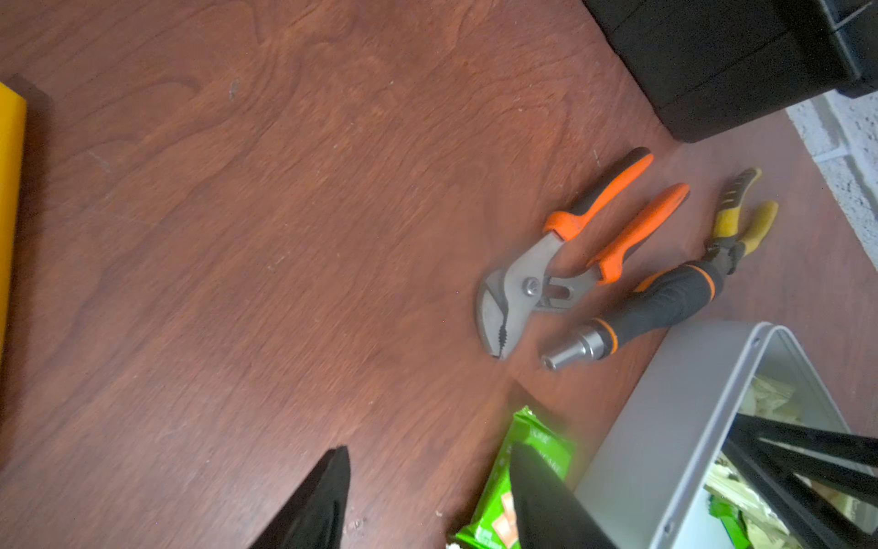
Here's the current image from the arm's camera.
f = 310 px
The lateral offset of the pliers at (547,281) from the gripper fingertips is 7.4 centimetres right.
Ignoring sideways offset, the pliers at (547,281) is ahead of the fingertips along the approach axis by 11.4 centimetres.
